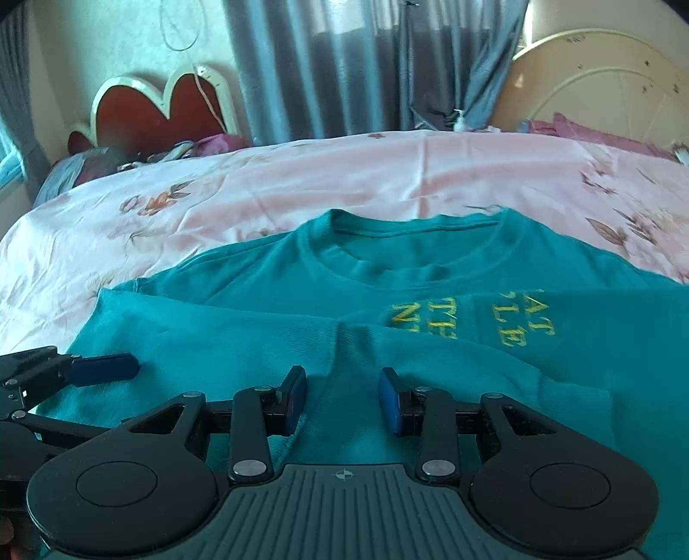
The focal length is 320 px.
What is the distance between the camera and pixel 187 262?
0.824ft

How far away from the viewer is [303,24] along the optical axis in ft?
3.175

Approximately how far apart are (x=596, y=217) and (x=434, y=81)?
47.55 inches

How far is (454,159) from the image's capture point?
32.6 cm

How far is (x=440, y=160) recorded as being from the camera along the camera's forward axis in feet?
1.064

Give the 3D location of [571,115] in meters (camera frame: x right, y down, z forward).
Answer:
(1.066, -0.861, 1.049)

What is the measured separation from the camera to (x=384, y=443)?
0.119 m

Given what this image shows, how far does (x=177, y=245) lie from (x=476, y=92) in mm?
1359

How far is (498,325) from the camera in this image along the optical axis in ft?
0.558

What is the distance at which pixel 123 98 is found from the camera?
120.7 cm

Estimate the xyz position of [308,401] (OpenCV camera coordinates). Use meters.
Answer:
(-0.017, 0.047, 0.140)

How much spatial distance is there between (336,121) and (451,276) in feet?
4.473

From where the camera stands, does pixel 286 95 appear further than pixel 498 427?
Yes

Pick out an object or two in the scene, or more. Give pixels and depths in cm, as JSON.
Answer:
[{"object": "red heart-shaped headboard", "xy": [159, 108], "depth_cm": 126.7}, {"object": "T-shirt", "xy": [267, 345], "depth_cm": 17.8}, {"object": "sheet", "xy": [302, 181], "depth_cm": 32.7}]

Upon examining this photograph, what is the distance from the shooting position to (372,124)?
50.14 inches

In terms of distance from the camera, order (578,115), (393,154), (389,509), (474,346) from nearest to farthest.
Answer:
(389,509), (474,346), (393,154), (578,115)

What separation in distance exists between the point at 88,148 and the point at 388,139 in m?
2.147

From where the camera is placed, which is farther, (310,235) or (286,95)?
(286,95)
